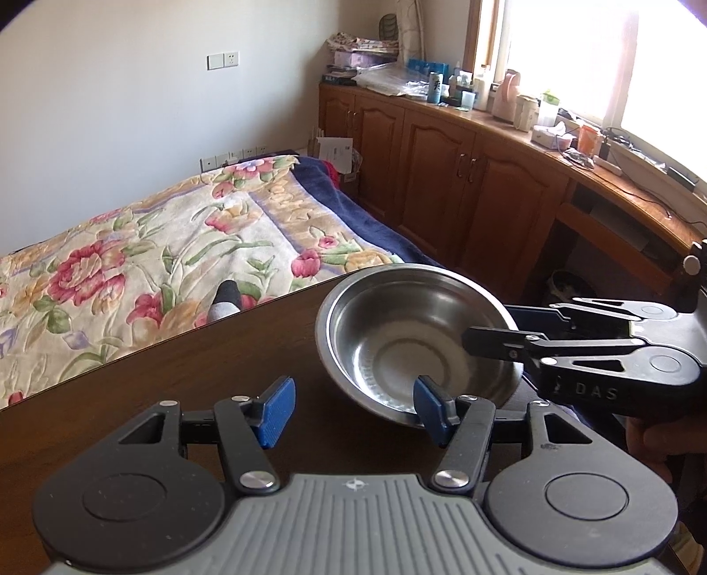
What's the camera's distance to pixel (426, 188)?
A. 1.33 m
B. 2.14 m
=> A. 1.33 m
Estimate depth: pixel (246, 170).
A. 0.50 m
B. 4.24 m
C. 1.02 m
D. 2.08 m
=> C. 1.02 m
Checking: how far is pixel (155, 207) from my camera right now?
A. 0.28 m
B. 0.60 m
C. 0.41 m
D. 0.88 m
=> D. 0.88 m
